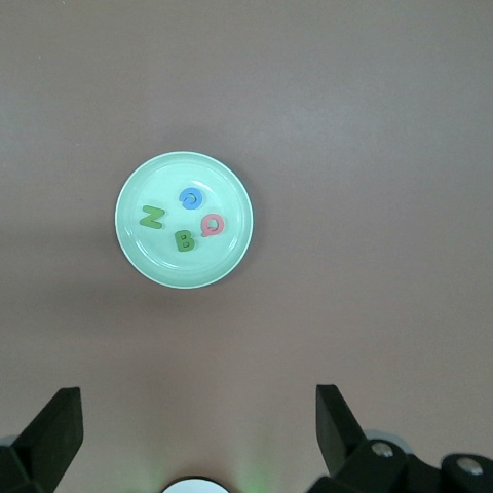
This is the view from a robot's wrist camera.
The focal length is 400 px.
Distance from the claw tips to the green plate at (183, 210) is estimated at 45 cm.
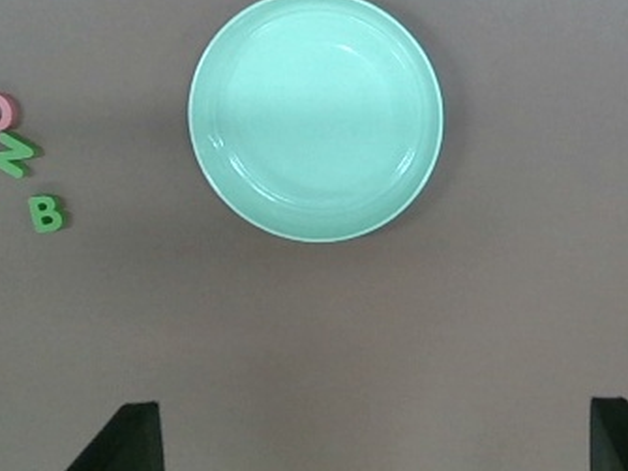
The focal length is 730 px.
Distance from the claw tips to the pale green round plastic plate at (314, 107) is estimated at 44 cm.
